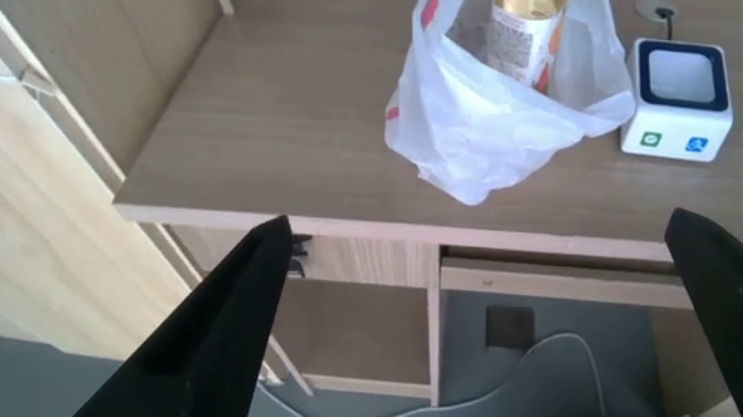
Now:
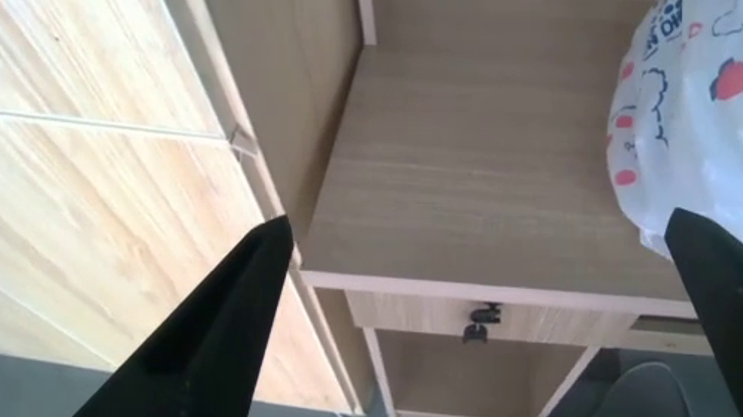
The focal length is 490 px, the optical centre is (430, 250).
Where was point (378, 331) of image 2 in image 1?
hidden
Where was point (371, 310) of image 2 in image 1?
[204, 246]
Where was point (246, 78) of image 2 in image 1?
[28, 22]
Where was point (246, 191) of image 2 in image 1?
[56, 130]
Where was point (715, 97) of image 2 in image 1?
[424, 28]
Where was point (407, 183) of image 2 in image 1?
[226, 131]
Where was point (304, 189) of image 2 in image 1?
[139, 139]
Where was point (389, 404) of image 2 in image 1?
[291, 367]
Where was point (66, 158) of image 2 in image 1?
out of view
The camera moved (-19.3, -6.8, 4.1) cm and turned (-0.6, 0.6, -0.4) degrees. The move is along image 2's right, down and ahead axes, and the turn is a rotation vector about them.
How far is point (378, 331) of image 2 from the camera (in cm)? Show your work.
In image 1: hidden, so can't triangulate
Depth by eye ≈ 60.0 cm
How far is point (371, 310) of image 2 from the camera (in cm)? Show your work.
In image 1: (204, 246)
Lens distortion: small
Corrected for the turn = (204, 246) rotated by (0.6, -0.6, 0.4) degrees = (198, 239)
Shift in x = 198 − 371 = -173 px
Pixels from centre = 198 − 430 = -232 px
Depth = (focal length × move right − pixels from centre × move ahead) ÷ shift = (490 × (-19.3) − (-232) × 4.1) ÷ (-173) = (-9457 − (-951.2)) ÷ (-173) = -8505.8 ÷ (-173) = 49.2 cm
